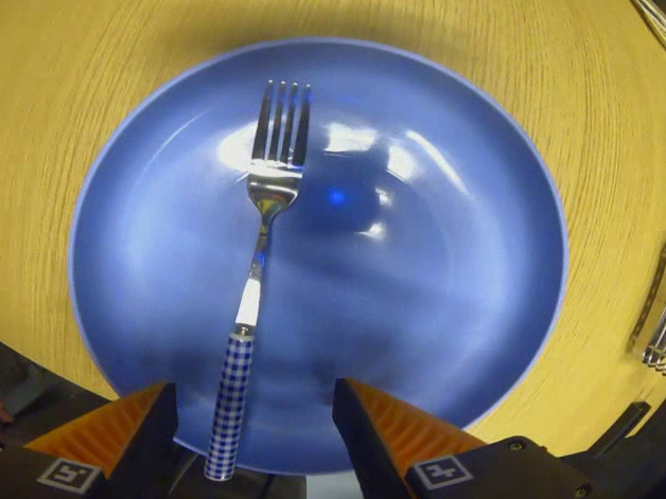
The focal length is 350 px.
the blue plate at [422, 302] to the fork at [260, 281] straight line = 7cm
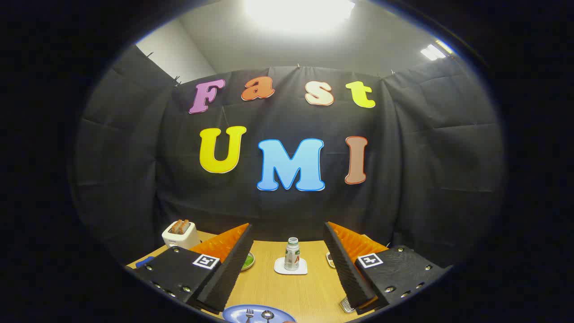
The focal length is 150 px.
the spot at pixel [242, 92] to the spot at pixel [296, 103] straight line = 34cm
